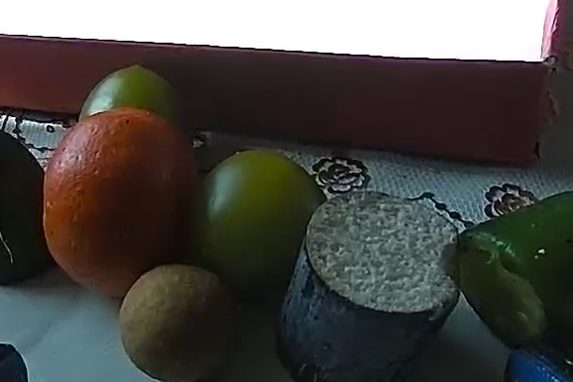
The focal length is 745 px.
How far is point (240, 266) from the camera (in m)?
0.17
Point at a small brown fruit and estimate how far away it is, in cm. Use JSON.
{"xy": [173, 322], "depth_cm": 15.3}
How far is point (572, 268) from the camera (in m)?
0.15
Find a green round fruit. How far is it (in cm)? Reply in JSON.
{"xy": [255, 217], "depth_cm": 16.8}
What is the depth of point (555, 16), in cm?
21.6
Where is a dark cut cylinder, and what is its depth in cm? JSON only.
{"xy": [367, 296], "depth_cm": 14.0}
